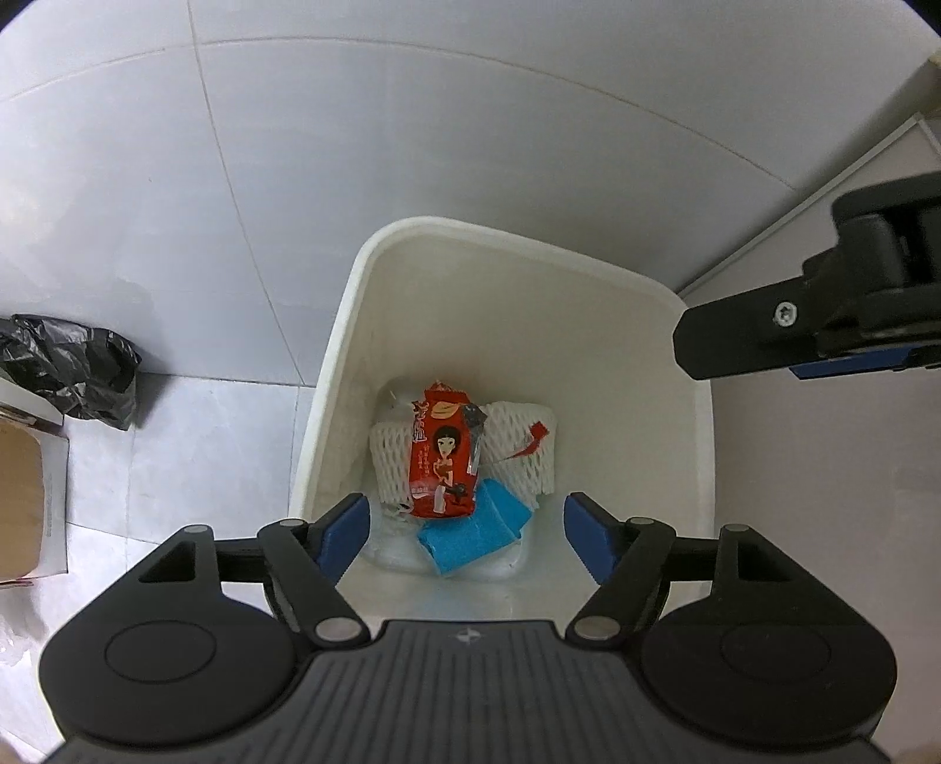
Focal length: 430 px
### How wide does the hand have to open to take the red snack packet at column 449, row 422?
2.4 in

### distance from camera to the red snack packet at column 449, row 422?
15.0 in

### how long the red snack packet at column 449, row 422 in real life
4.7 in

